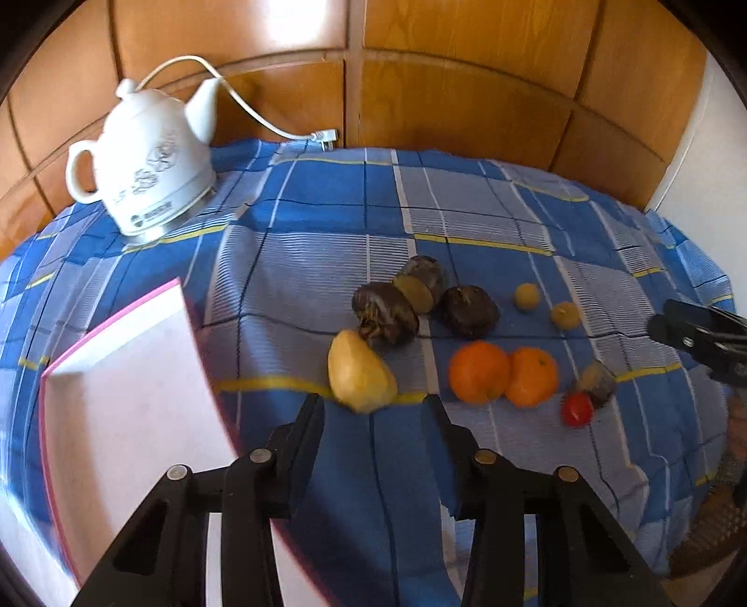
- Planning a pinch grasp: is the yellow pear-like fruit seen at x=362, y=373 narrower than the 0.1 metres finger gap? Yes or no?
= yes
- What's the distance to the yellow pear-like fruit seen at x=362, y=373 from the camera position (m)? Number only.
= 0.159
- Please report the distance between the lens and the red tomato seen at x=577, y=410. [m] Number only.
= 0.160
